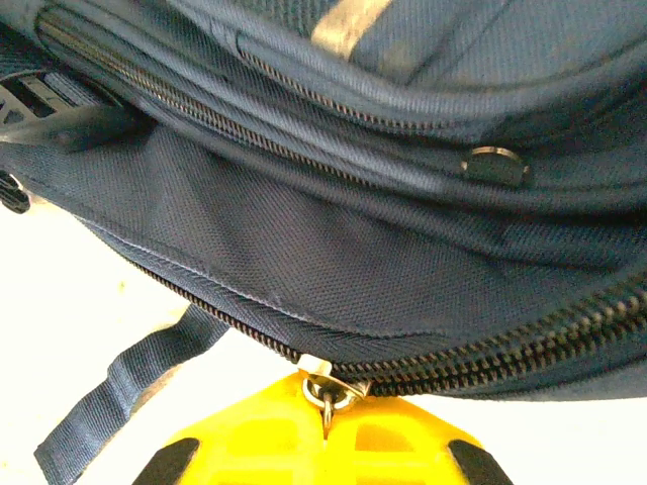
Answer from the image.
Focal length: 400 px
How far from the camera would you say the spot at (194, 440) is? Roughly is fine. Answer: 6 centimeters
How far from the camera would you say the spot at (183, 385) is? Roughly is fine. Answer: 17 centimeters
How far from the camera would you say the spot at (237, 148) is? Roughly is fine. Answer: 12 centimeters
